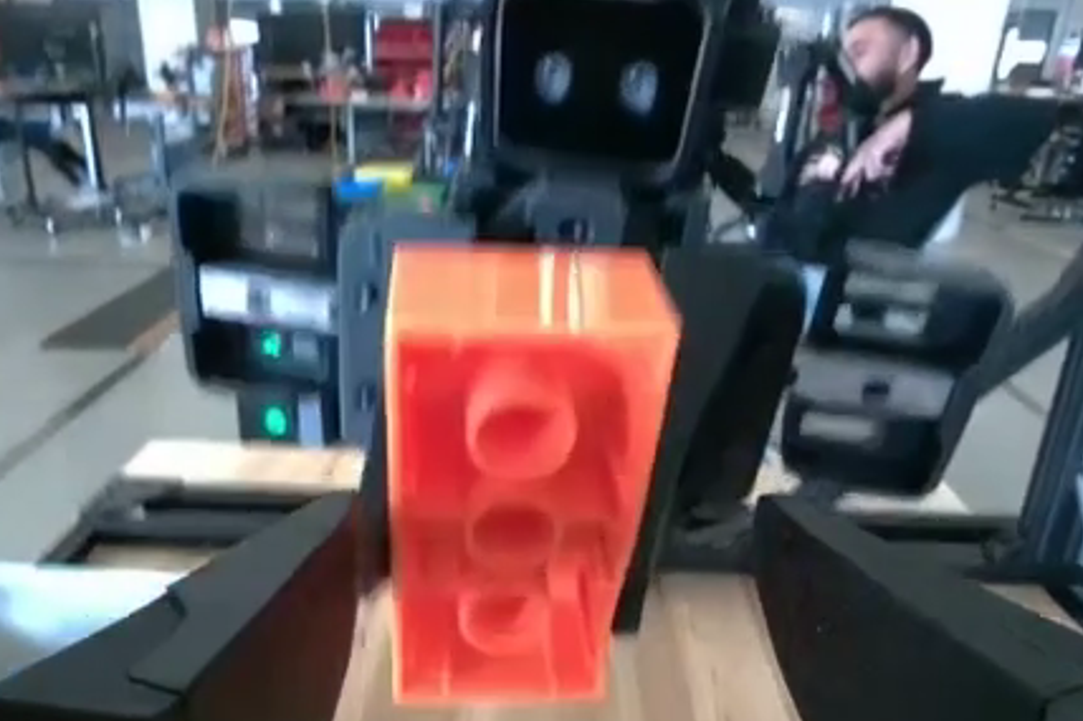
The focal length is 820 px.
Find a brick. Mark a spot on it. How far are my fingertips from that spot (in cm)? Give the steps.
Where the fingertips would meet: at (575, 535), depth ≈ 11.0 cm
Brick: at (519, 459), depth ≈ 9.5 cm
Forward = object depth - fingertip depth = 9.5 - 11.0 = -1.5 cm
Right of the fingertips ≈ -0.8 cm
Down from the fingertips ≈ -1.1 cm
Distance = sqrt(forward^2 + right^2 + down^2) = sqrt((-1.5)^2 + (-0.8)^2 + (-1.1)^2) = 2.0 cm
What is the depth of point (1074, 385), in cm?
55.2
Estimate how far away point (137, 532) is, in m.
0.619
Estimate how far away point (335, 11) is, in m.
4.855
